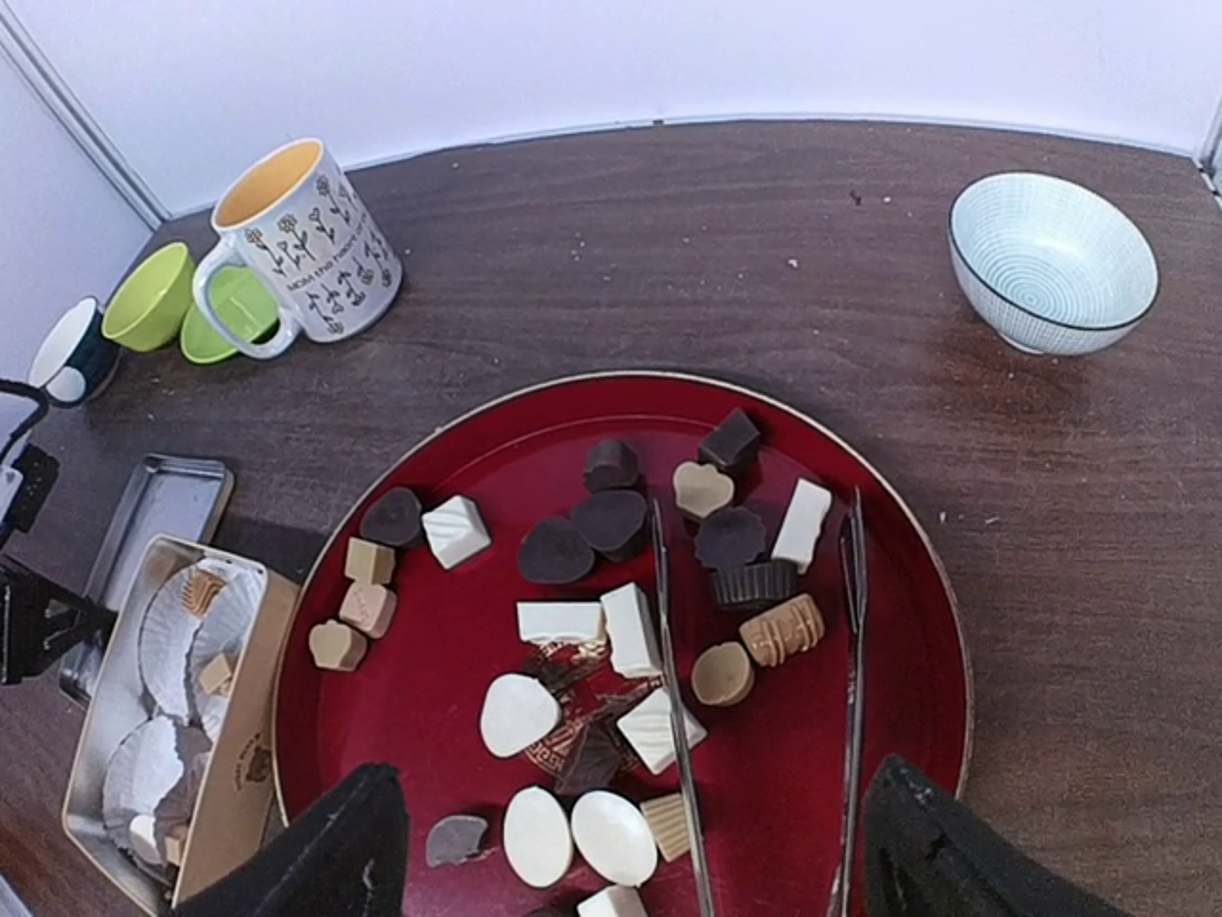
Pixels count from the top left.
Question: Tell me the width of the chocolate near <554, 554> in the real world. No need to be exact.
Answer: About 0.03 m.

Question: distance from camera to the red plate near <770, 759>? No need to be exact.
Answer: About 0.23 m.

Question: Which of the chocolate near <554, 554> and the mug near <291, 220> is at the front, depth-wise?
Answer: The chocolate.

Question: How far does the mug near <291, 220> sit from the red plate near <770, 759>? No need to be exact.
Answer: About 0.37 m.

